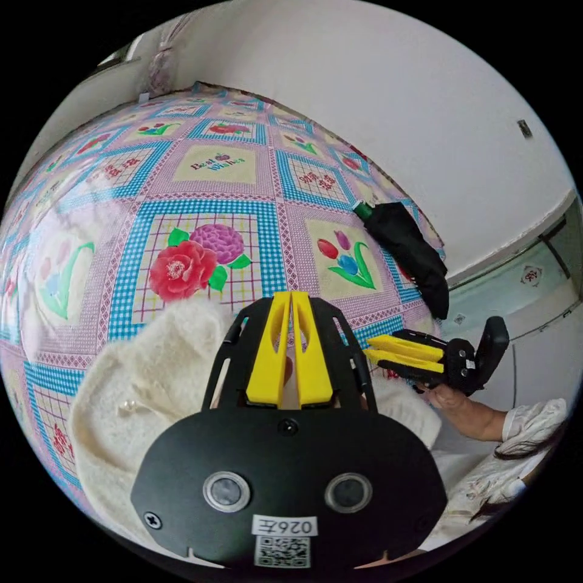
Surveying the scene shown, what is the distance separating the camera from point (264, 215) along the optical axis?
0.805 ft

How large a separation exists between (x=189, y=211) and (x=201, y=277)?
110 millimetres

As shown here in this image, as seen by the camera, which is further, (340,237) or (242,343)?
(340,237)

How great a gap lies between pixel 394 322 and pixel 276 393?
29.8cm

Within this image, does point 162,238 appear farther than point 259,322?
Yes

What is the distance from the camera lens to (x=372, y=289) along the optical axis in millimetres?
289

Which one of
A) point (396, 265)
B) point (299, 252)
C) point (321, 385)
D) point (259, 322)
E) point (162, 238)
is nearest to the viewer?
point (321, 385)

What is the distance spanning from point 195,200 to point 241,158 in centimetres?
17.1

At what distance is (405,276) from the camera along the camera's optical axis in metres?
0.366

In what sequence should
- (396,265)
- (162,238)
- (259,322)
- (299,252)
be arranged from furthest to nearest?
(396,265) → (299,252) → (162,238) → (259,322)

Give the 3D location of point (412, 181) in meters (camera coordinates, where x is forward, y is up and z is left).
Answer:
(0.535, 0.504, -0.515)

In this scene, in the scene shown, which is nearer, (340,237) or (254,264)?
(254,264)

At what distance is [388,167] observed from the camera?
21.70 inches

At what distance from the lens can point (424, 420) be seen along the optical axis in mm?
214

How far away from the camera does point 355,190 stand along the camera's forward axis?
0.417 meters

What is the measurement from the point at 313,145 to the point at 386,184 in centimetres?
34.9

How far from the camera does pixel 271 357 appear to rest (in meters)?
0.076

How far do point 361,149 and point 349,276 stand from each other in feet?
2.303

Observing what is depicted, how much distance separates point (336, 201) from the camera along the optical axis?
0.345 metres

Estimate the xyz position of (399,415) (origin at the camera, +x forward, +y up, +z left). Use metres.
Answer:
(0.193, -0.182, -0.161)

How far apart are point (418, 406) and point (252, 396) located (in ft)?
1.072

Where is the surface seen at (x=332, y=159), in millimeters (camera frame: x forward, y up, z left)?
(456, 460, -126)

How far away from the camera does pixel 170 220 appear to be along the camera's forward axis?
0.182 m
